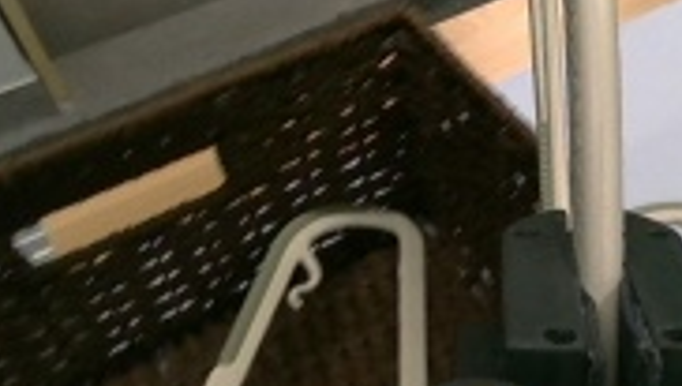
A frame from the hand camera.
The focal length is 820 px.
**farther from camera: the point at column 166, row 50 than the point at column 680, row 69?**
Yes

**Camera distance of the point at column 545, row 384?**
7.6 cm

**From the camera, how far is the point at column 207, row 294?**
37.7 cm

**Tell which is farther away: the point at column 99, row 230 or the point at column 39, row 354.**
The point at column 99, row 230

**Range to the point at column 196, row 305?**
37.8 cm

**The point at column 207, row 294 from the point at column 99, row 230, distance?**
9.8 cm

